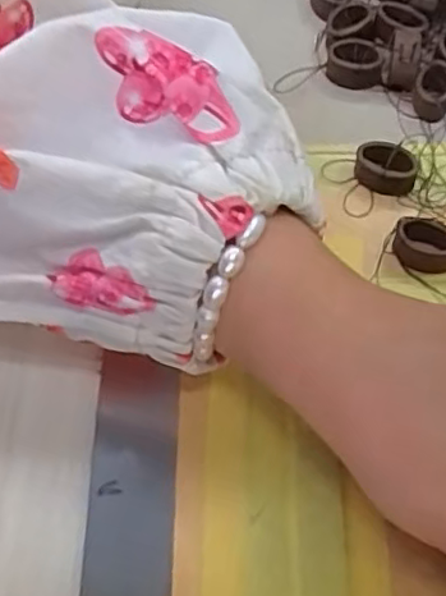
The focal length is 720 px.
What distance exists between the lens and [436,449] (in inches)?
5.79

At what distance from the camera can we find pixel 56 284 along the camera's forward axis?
17.6cm

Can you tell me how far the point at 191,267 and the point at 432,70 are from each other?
14.1cm

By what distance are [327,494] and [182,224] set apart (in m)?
0.080

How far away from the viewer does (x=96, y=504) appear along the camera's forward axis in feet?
0.622

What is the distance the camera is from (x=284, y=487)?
0.187m

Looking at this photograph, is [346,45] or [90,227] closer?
[90,227]

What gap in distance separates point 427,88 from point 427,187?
0.040 meters

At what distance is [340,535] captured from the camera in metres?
0.181

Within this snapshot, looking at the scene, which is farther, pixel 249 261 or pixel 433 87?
pixel 433 87

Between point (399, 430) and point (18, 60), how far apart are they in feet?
0.381

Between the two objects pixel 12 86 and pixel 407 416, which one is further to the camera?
pixel 12 86

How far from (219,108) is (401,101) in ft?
0.373

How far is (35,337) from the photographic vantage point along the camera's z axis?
0.221 meters

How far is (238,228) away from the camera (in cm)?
16.4

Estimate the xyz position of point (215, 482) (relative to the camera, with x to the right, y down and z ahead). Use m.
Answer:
(-0.002, 0.048, 0.189)

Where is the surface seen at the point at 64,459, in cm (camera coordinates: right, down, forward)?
(-4.2, 4.3, 19.9)

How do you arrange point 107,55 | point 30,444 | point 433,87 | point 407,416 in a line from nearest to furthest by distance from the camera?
point 407,416, point 107,55, point 30,444, point 433,87

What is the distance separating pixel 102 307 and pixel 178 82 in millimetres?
55

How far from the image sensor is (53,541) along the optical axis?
0.187m

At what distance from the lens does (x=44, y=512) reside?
0.626 ft

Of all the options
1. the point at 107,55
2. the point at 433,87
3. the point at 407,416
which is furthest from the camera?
the point at 433,87

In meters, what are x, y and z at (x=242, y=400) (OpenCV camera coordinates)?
(0.006, 0.029, 0.203)
